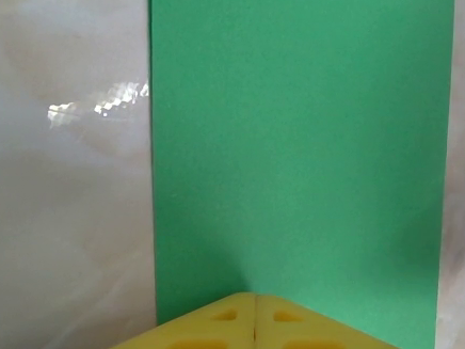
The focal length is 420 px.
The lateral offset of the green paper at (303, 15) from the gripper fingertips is 1 cm to the right.
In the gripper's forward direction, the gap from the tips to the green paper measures 3 cm.
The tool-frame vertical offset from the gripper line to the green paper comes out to 6 cm up.
